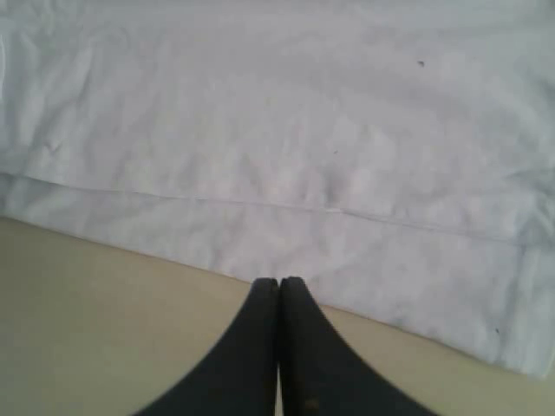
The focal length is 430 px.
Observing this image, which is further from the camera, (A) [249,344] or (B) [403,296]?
(B) [403,296]

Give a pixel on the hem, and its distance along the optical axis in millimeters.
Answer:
(269,241), 229 millimeters

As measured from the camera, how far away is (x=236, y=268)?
0.229m

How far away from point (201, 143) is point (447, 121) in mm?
132

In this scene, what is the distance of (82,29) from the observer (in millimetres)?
252

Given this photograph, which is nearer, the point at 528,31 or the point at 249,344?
the point at 249,344

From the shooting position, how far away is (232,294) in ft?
0.747

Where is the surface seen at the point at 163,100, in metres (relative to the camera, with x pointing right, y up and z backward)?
(-0.063, 0.051, -0.242)

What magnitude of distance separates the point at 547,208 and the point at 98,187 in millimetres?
236

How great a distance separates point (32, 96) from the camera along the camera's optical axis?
0.821ft

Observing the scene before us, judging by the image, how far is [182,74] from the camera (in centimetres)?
24.2

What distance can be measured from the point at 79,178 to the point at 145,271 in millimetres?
65

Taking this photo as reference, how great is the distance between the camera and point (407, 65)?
9.02 inches

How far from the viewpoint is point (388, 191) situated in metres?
0.224

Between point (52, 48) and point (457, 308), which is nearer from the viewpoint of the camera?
point (457, 308)

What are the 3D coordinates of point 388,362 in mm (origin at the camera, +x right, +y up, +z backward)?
(56, -86, -215)

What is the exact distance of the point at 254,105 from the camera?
0.775 feet

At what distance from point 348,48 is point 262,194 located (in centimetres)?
9.2
